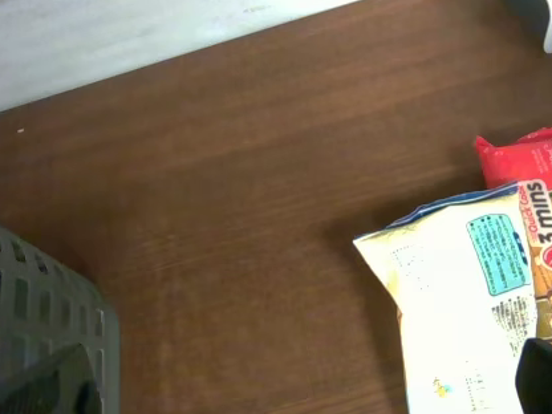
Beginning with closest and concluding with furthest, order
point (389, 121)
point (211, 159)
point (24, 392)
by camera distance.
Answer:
point (24, 392), point (389, 121), point (211, 159)

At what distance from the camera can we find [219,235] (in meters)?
0.415

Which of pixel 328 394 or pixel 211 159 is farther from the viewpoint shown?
pixel 211 159

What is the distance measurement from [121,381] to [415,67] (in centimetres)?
41.2

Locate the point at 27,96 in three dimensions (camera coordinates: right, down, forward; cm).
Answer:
(-30.0, -13.4, 54.4)

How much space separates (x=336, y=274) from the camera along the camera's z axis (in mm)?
374

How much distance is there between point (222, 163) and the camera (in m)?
0.446

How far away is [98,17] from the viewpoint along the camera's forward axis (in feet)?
1.535

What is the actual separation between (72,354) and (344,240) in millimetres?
310

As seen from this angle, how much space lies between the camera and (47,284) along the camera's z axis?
0.971ft

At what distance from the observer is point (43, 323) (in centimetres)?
28.1

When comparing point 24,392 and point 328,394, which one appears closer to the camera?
point 24,392

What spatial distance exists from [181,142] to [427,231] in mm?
275

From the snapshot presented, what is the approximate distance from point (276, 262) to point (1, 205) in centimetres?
32.0

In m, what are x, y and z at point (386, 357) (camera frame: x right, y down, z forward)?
(0.089, 0.121, 0.338)

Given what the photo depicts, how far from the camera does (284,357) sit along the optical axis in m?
0.357

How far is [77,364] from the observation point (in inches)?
3.67

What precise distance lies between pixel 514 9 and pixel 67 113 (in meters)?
0.510

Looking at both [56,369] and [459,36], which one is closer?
[56,369]

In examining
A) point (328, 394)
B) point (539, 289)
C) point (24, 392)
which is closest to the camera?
point (24, 392)

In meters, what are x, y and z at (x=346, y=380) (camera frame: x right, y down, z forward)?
(0.057, 0.138, 0.338)

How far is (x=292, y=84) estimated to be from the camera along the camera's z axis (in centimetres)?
46.6

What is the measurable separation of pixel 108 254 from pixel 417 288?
0.296 meters
